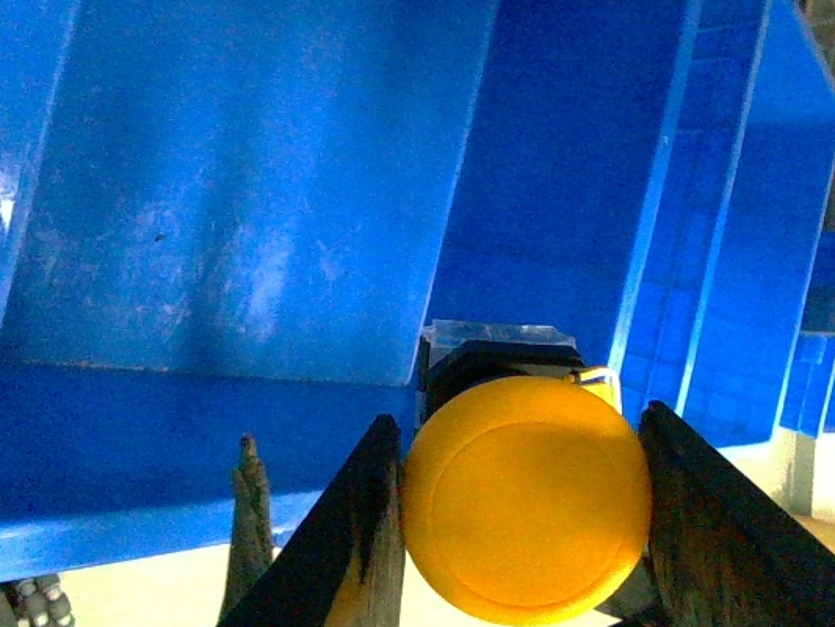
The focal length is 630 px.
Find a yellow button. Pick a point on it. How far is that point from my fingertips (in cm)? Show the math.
Where the fingertips would meet: at (505, 422), depth ≈ 10.2 cm
Yellow button: at (525, 492), depth ≈ 8.6 cm
Ahead = object depth − fingertip depth = 8.6 − 10.2 = -1.6 cm
Right of the fingertips ≈ 0.1 cm
Down from the fingertips ≈ 0.6 cm
Distance = √(ahead² + right² + down²) = √((-1.6)² + 0.1² + 0.6²) = 1.7 cm
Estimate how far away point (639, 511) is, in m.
0.086
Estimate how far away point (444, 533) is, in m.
0.085
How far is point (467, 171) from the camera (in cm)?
50.7
